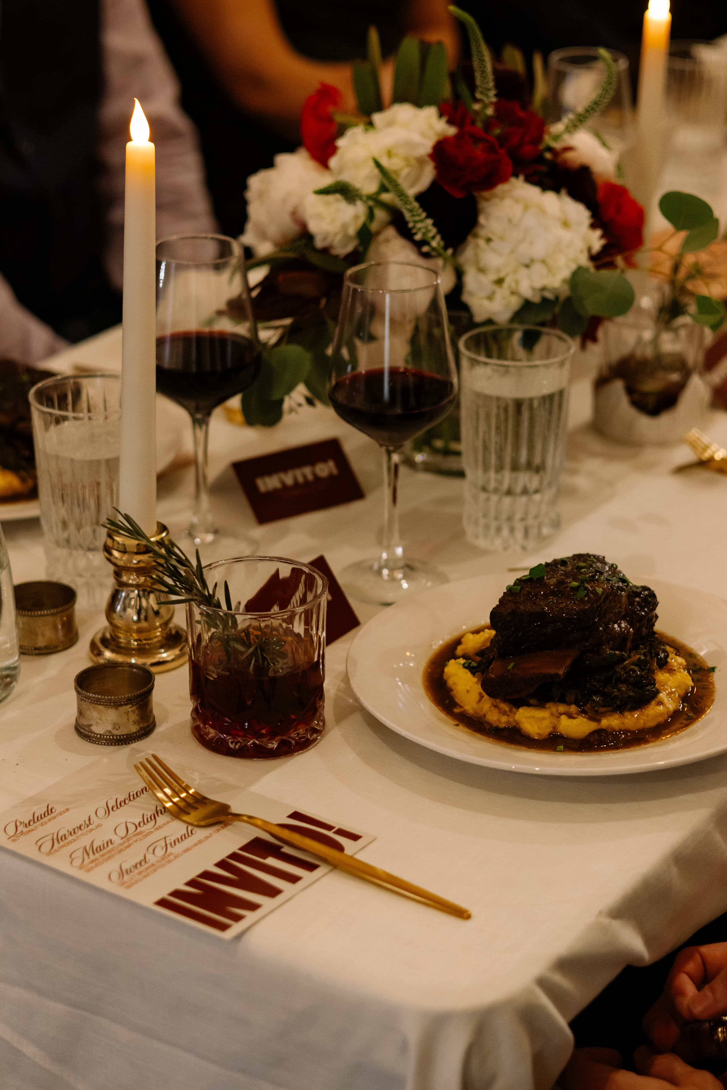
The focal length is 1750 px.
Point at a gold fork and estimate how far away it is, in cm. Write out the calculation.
Location: (219, 812)
Endpoints: (134, 766), (471, 913)
Apparent size = sqrt((471 - 134)^2 + (913 - 766)^2) = 368 px
True size ≈ 18.5 cm
Distance = focal length * true size / apparent size = 1750 * 18.5 / 368 = 88.0 cm
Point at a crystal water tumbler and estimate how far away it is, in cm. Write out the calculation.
Location: (512, 433)
Endpoints: (508, 548), (517, 326)
Apparent size = sqrt((517 - 508)^2 + (548 - 326)^2) = 222 px
True size ≈ 15.0 cm
Distance = focal length * true size / apparent size = 1750 * 15.0 / 222 = 118.2 cm
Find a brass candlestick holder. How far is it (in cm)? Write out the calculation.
Location: (137, 610)
Endpoints: (124, 534), (148, 668)
Apparent size = sqrt((148 - 124)^2 + (668 - 534)^2) = 136 px
True size ≈ 7.9 cm
Distance = focal length * true size / apparent size = 1750 * 7.9 / 136 = 101.7 cm
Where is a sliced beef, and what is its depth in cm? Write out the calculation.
Location: (567, 623)
Endpoints: (484, 675), (650, 588)
Apparent size = sqrt((650 - 484)^2 + (675 - 588)^2) = 187 px
True size ≈ 9.9 cm
Distance = focal length * true size / apparent size = 1750 * 9.9 / 187 = 92.6 cm
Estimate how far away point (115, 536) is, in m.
0.990
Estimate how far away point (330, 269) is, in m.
1.216
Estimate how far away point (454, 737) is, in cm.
91.4
